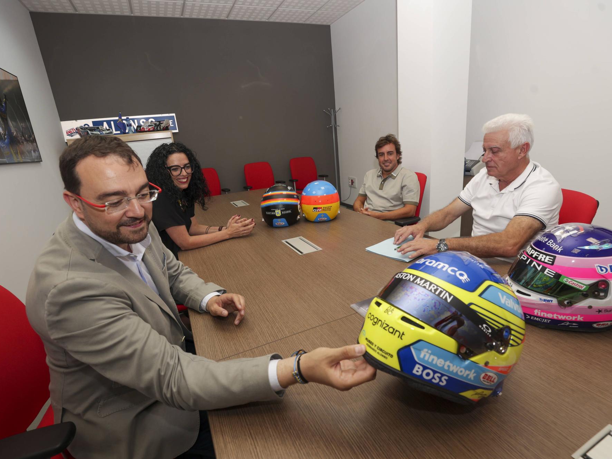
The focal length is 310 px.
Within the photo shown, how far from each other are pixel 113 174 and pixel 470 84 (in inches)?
177

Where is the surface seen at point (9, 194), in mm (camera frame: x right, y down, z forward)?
(-2445, -289, 2523)

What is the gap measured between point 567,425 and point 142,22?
5949 millimetres

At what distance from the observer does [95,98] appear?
4.49 metres

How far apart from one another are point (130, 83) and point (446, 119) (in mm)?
4436

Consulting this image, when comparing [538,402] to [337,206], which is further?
[337,206]

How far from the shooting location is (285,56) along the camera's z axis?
545 cm

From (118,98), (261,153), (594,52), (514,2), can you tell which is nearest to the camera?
(594,52)

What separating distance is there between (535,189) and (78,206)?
2067mm

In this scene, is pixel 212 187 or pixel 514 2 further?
pixel 212 187

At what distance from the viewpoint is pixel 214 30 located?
16.1 feet

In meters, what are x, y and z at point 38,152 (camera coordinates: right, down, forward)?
(-2.86, -0.82, 3.28)

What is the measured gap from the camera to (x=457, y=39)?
10.3 ft

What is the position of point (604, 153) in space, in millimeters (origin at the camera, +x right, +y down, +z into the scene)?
(2752, -703, 2926)

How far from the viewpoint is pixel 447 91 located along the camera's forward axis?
326 cm

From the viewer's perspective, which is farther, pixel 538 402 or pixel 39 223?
pixel 39 223

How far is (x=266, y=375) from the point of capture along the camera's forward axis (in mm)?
764

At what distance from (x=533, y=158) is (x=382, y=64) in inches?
92.1

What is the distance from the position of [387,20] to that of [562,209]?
12.0 feet

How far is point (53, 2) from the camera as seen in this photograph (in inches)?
150

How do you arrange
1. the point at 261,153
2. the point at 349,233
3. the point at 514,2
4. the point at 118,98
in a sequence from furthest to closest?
1. the point at 261,153
2. the point at 118,98
3. the point at 514,2
4. the point at 349,233

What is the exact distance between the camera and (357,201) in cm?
352

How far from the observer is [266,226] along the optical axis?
235 centimetres
